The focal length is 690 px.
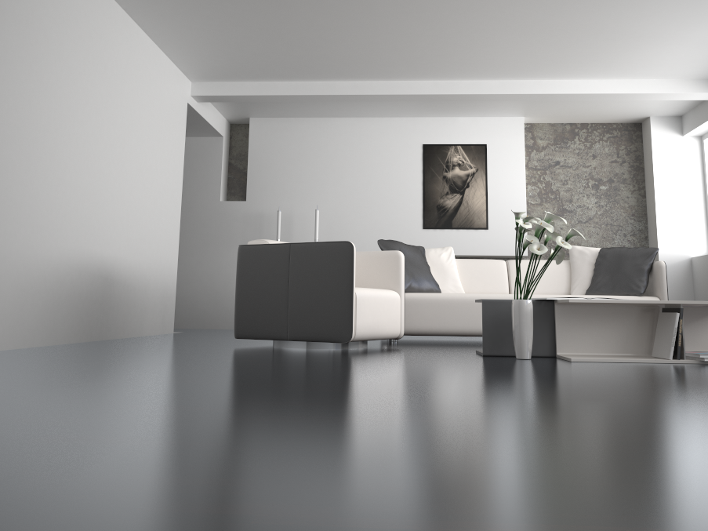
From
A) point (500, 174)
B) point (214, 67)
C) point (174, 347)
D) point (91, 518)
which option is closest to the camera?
point (91, 518)

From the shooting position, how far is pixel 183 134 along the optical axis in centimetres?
671

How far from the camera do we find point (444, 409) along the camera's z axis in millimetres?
1803

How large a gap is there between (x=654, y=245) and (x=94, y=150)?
609cm

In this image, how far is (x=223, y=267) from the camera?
8085mm

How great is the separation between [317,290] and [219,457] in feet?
10.2

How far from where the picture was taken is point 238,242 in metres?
8.09

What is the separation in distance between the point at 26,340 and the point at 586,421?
3437mm

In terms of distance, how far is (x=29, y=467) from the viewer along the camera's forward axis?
3.65ft

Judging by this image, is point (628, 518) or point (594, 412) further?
point (594, 412)

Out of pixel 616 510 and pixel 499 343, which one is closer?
pixel 616 510

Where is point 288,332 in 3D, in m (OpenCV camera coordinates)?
(-0.41, 0.41, 4.40)

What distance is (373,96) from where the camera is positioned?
6806 mm

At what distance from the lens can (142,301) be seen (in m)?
5.83

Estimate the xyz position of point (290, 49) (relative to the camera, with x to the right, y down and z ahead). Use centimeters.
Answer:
(-56, -190, 594)

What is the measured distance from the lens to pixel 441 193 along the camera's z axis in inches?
313

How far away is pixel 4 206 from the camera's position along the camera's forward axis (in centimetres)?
376

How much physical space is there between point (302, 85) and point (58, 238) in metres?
3.21

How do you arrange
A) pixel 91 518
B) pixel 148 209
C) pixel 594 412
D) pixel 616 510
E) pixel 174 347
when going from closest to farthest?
pixel 91 518
pixel 616 510
pixel 594 412
pixel 174 347
pixel 148 209

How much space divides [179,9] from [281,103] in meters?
2.49

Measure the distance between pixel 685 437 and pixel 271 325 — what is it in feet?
10.6

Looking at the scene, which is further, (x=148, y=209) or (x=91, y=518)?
(x=148, y=209)

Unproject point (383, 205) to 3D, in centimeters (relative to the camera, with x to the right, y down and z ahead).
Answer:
(35, -69, 799)
